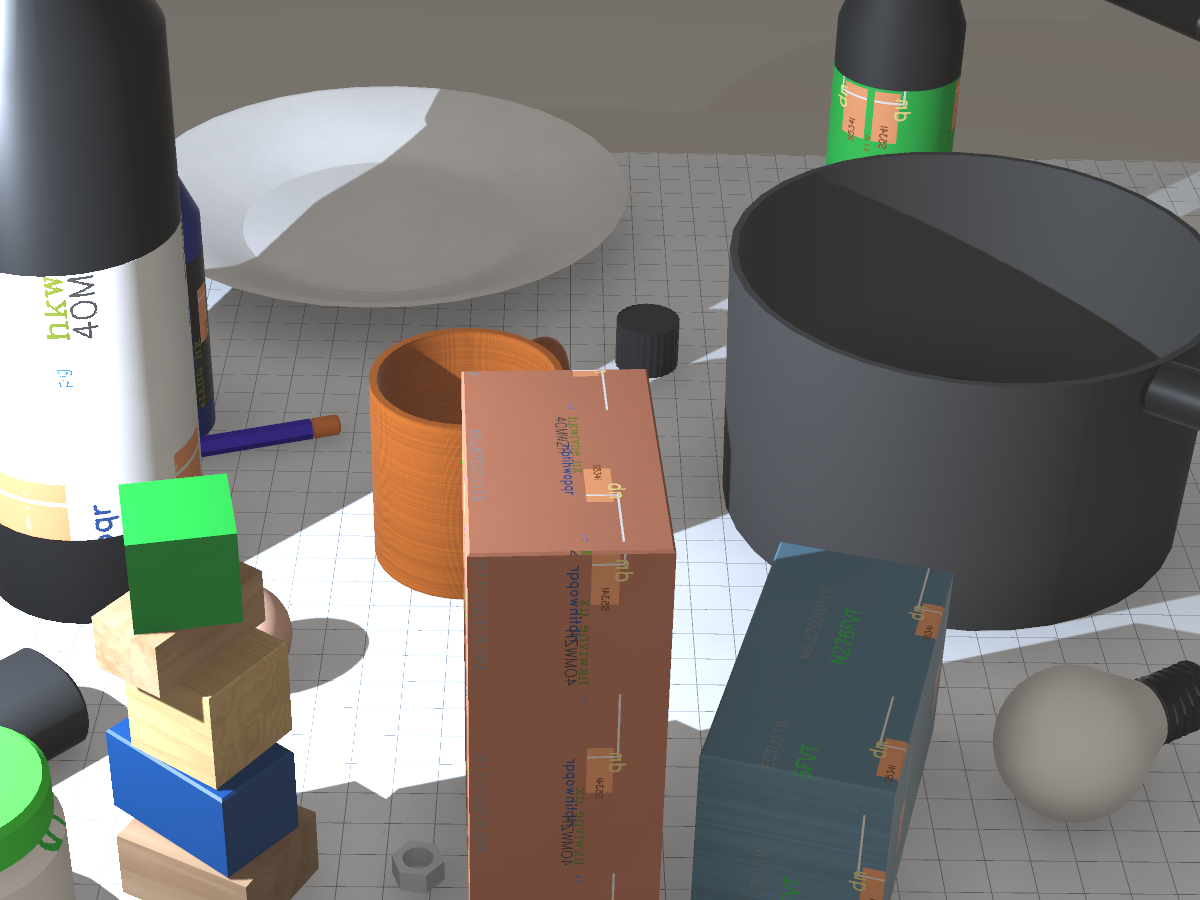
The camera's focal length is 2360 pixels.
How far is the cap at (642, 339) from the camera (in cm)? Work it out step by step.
True span: about 2.9 cm
Edges: (616, 339), (678, 341)
Span in pixels = sqrt((678 - 616)^2 + (341 - 339)^2) = 62 px
Distance from the camera = focal length * true span / span in pixels = 2360 * 2.9 / 62 = 110.4 cm
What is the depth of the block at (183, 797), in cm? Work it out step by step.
True span: about 6.4 cm
Edges: (112, 786), (297, 817)
Span in pixels = sqrt((297 - 112)^2 + (817 - 786)^2) = 188 px
Distance from the camera = focal length * true span / span in pixels = 2360 * 6.4 / 188 = 80.3 cm
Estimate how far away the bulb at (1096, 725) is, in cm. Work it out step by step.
True span: about 5.2 cm
Edges: (1095, 668), (1100, 818)
Span in pixels = sqrt((1100 - 1095)^2 + (818 - 668)^2) = 150 px
Distance from the camera = focal length * true span / span in pixels = 2360 * 5.2 / 150 = 81.8 cm
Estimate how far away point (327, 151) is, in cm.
126.8
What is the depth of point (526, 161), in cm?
125.5
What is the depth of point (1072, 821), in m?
0.827
